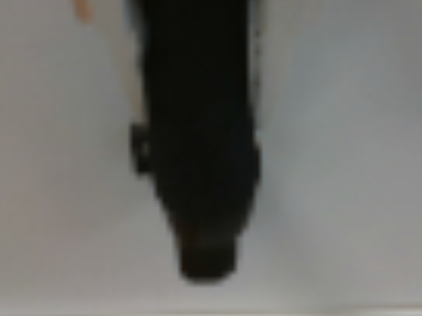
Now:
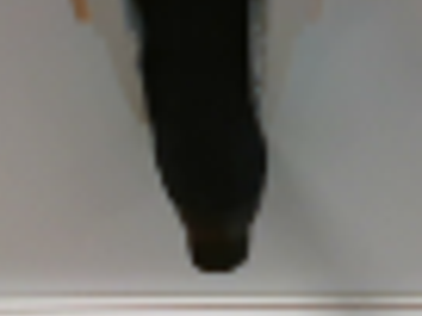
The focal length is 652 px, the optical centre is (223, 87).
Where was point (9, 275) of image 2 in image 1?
out of view
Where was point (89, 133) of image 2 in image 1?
out of view
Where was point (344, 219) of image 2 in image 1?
[136, 238]
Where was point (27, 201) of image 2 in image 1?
out of view
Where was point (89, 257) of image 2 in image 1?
out of view
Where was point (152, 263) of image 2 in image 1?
out of view
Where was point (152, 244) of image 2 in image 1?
out of view
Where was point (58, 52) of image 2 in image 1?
out of view
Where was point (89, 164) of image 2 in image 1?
out of view
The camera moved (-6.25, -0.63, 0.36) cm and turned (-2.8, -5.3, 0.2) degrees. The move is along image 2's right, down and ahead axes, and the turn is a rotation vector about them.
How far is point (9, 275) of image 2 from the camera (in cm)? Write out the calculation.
Same point in image 1: out of view, so can't triangulate
Depth ~ 30.7 cm
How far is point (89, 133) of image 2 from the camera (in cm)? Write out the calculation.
Same point in image 1: out of view, so can't triangulate
Depth ~ 25.8 cm
